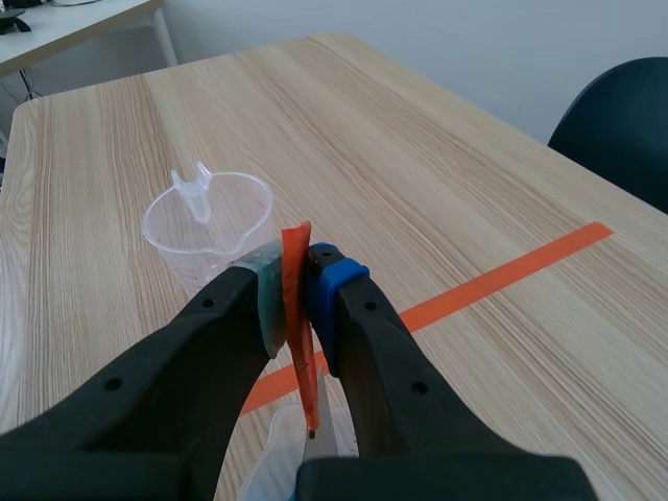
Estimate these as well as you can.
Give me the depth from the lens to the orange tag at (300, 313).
~0.118 metres
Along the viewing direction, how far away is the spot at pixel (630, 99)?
~0.567 metres
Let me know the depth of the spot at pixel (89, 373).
~0.302 metres
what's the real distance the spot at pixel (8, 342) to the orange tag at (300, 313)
~0.338 metres
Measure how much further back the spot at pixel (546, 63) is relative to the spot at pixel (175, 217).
~0.532 metres
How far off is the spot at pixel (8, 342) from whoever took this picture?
~0.328 metres
